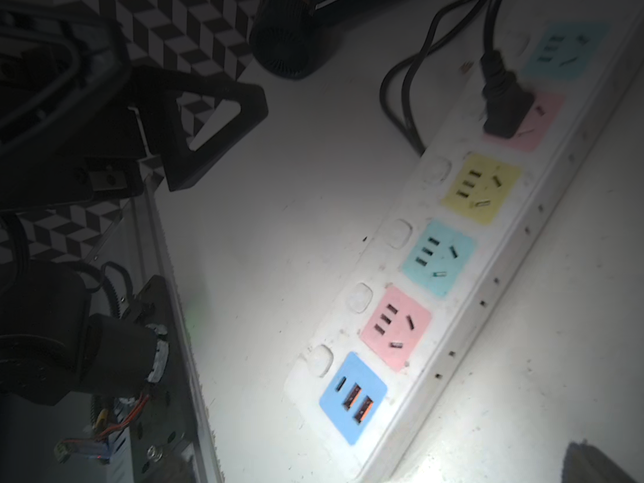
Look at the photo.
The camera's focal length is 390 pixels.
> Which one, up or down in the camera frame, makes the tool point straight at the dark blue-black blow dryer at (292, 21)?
up
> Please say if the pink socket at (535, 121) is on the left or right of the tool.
right
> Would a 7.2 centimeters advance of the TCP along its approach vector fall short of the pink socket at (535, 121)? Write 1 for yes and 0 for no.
1
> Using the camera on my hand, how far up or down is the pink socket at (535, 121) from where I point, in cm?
up by 5.0
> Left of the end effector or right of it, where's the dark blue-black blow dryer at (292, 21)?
left
